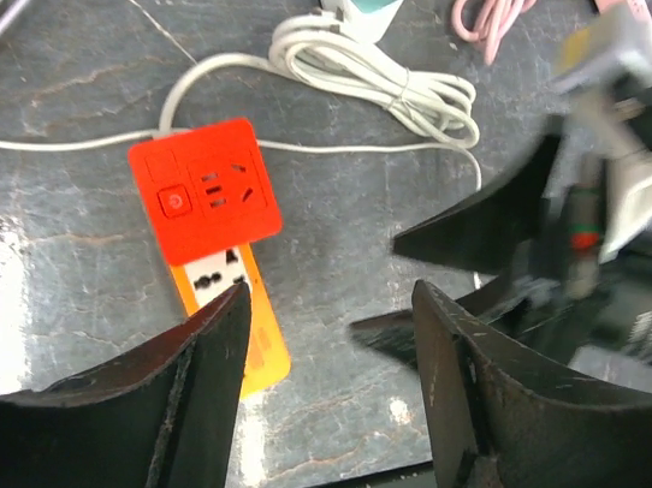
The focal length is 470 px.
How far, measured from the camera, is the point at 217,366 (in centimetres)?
11.0

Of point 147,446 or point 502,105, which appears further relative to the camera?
point 502,105

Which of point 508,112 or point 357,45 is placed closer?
point 357,45

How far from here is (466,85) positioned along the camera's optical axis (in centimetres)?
36.5

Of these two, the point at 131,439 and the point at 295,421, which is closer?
the point at 131,439

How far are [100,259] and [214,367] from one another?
21.3 centimetres

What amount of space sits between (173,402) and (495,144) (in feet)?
1.297

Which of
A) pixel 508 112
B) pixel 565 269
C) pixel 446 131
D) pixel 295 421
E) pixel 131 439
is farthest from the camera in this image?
pixel 508 112

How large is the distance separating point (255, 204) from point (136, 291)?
117mm

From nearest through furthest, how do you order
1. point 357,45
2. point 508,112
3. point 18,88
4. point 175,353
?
point 175,353
point 18,88
point 357,45
point 508,112

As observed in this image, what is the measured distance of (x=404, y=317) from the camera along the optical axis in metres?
0.215

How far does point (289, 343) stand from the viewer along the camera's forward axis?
34.0cm

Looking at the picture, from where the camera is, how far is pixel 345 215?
1.167 feet

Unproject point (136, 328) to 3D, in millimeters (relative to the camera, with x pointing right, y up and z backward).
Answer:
(-118, -53, -297)

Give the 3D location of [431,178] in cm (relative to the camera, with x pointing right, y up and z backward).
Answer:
(8.7, 5.4, -38.7)

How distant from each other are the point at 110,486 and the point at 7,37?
29.2 cm

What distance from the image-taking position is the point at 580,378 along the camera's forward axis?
7.8 centimetres

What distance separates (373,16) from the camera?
32.3 centimetres

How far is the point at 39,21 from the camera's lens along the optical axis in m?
0.270

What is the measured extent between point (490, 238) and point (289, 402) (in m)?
0.186

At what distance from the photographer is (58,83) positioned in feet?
0.904

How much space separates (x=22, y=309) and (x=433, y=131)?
0.307 meters

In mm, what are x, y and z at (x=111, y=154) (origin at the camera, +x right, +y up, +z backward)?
(-131, 55, -288)
